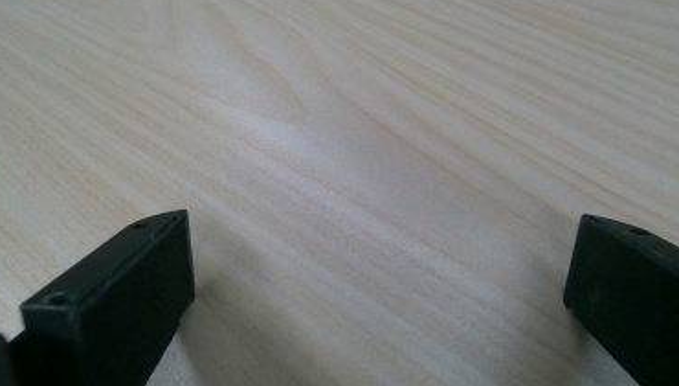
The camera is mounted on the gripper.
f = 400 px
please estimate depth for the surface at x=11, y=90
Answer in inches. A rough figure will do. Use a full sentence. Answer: The distance from the camera to the surface at x=11, y=90 is 5 inches.
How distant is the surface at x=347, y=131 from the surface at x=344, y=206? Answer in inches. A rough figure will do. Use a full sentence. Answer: The surface at x=344, y=206 and the surface at x=347, y=131 sit about 1 inch from each other.
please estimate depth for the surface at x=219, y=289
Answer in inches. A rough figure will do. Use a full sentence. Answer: The surface at x=219, y=289 has a depth from the camera of 4 inches.
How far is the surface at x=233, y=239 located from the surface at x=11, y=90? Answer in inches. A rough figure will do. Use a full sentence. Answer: The vector from the surface at x=233, y=239 to the surface at x=11, y=90 has a length of 4 inches.
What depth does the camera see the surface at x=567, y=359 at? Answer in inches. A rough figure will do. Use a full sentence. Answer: The distance between the camera and the surface at x=567, y=359 comes out to 4 inches.
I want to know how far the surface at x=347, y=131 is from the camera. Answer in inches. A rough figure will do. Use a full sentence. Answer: The distance from the camera to the surface at x=347, y=131 is 5 inches.
